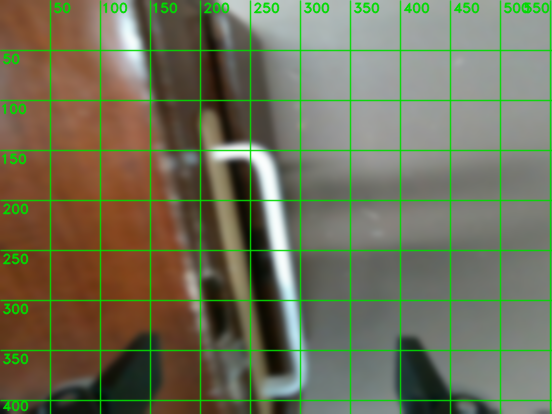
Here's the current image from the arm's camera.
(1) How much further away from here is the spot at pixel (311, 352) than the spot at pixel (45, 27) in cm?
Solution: around 26.3 centimeters
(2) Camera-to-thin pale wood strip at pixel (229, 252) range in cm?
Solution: around 22.1 centimeters
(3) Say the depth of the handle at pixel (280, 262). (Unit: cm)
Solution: around 22.5 centimeters
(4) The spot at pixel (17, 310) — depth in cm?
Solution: around 21.0 centimeters
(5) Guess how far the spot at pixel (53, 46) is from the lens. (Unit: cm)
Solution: around 17.1 centimeters
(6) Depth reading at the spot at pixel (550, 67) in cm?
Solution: around 32.4 centimeters
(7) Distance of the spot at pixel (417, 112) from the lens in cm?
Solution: around 35.0 centimeters
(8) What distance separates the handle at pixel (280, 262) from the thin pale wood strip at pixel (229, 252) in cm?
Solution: around 2.9 centimeters
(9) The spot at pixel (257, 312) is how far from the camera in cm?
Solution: around 25.3 centimeters
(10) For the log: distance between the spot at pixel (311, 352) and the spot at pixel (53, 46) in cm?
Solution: around 36.9 centimeters
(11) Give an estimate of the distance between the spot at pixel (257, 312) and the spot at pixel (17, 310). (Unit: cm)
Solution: around 13.1 centimeters
